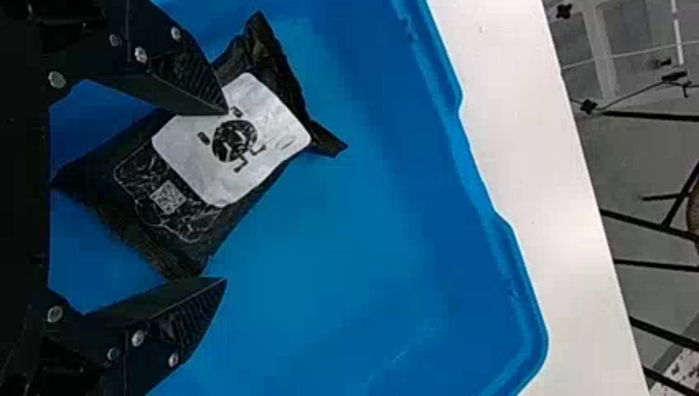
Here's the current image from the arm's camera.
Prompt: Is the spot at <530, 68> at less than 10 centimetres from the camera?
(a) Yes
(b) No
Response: b

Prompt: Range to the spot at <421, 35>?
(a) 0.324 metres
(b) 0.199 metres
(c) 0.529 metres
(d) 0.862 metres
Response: b

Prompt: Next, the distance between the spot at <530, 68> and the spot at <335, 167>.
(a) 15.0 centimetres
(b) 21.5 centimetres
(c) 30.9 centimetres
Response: b

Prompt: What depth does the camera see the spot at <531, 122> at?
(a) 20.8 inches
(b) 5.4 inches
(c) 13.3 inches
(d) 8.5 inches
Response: c

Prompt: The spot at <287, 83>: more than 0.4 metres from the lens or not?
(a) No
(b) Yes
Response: a

